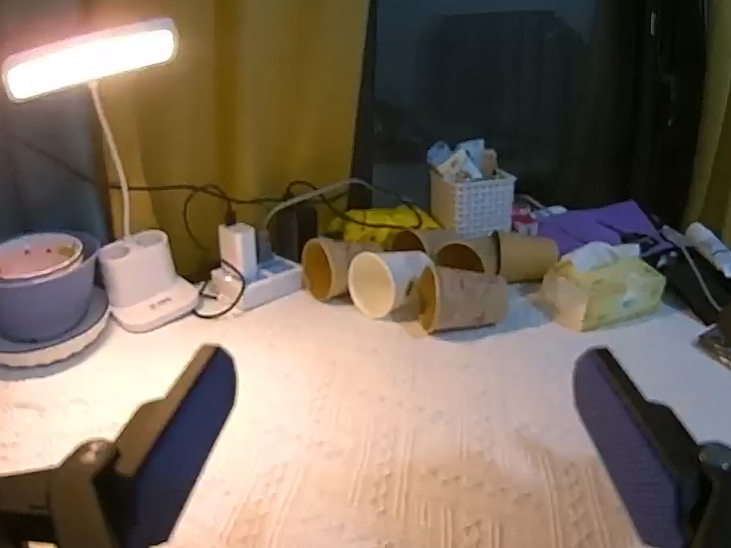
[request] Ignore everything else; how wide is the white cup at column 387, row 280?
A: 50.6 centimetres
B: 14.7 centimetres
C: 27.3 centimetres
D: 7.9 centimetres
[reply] D
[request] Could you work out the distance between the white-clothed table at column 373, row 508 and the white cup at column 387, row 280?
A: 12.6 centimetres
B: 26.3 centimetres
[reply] B
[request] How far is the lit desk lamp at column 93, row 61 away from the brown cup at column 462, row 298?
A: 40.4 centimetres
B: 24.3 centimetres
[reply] A
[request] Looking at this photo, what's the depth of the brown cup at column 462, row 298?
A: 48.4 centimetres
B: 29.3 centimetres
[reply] A
